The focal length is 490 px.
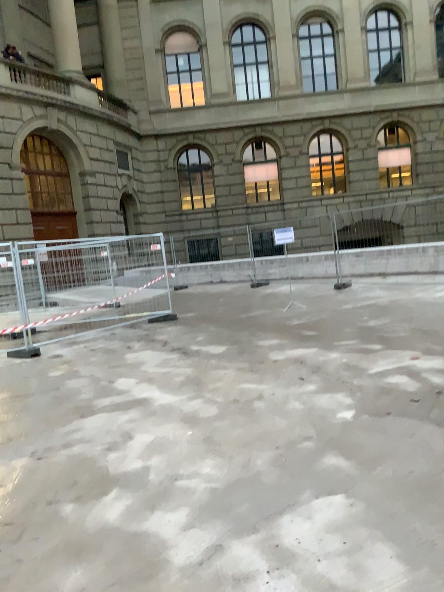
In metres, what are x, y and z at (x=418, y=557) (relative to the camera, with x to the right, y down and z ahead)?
(0.86, 1.17, 2.14)

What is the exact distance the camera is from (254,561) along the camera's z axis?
221cm

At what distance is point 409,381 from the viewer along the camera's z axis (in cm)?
455

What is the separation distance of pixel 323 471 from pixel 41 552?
165cm

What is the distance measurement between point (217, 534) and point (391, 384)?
2.64 meters

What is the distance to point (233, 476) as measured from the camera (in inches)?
122

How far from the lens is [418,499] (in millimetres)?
2590

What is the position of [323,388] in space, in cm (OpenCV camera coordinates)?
(98, 94, 467)

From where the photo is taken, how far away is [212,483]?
3.04 metres

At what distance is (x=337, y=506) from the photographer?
261 cm

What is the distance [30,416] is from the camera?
16.1 ft

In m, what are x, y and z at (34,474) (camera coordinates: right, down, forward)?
(-1.33, 1.31, 3.49)

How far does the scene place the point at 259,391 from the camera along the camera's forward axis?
488 centimetres

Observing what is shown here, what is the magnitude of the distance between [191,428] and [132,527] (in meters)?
1.46

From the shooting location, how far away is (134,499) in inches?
116
